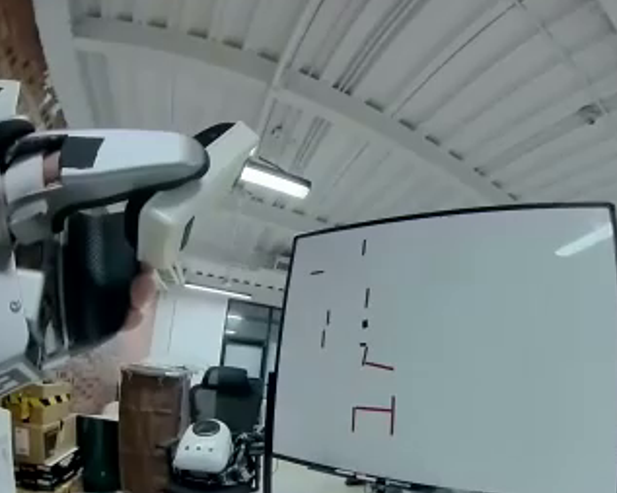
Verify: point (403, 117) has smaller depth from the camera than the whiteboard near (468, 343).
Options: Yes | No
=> No
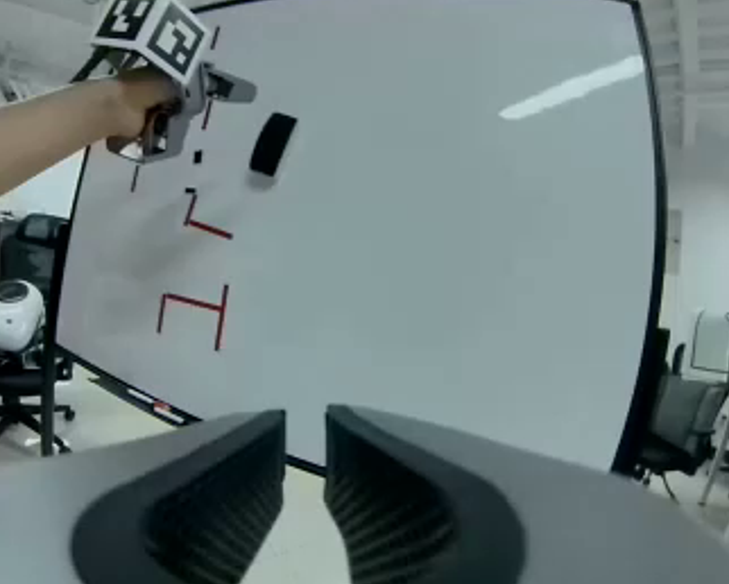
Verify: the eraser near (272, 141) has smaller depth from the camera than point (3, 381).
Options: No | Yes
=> Yes
